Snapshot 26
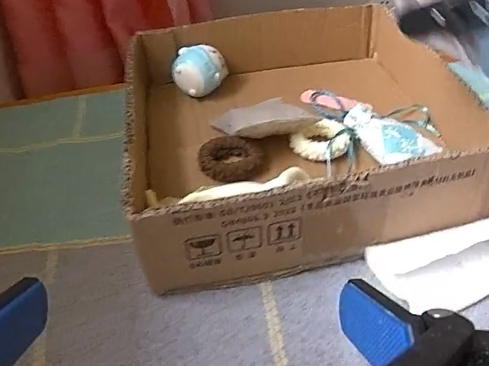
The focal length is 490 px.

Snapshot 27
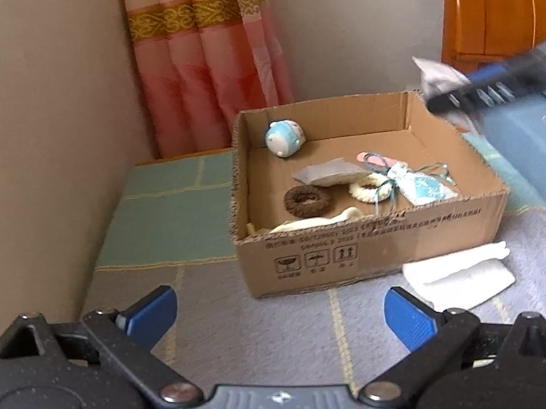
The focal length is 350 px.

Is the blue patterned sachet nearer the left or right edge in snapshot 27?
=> right
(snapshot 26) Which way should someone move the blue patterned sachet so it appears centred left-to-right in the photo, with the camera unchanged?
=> left
